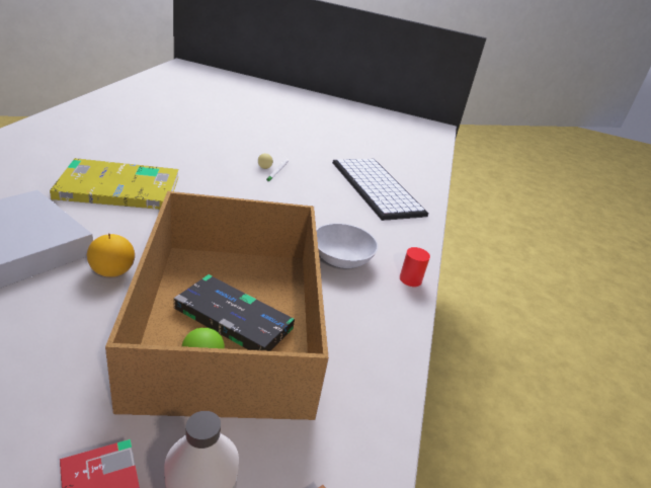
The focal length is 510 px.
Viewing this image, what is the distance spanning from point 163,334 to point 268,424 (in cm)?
22.4

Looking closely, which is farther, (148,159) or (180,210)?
(148,159)

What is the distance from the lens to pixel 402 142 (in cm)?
162.8

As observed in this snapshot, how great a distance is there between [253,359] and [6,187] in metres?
0.75

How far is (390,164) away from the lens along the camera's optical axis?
4.801 feet

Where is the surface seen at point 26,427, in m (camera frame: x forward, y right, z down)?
(0.626, -0.360, 0.222)

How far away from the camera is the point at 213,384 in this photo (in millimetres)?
640

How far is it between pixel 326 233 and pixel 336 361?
33.0 cm

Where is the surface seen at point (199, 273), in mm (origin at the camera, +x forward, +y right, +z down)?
(915, -223, 53)

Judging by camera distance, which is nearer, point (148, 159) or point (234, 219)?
point (234, 219)

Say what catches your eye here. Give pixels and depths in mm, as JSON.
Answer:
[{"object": "box", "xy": [234, 314], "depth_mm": 807}, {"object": "bottle", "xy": [200, 487], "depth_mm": 457}, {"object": "cylinder", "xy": [414, 266], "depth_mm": 959}, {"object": "bowl", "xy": [345, 245], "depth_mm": 1056}]

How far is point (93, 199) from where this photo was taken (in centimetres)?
105.4

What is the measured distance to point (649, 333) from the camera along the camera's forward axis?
2234mm

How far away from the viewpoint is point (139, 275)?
0.71m

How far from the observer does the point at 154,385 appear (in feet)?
2.08

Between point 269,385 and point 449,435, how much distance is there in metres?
1.16

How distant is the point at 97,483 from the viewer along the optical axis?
20.30 inches

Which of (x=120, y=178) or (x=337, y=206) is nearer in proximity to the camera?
(x=120, y=178)
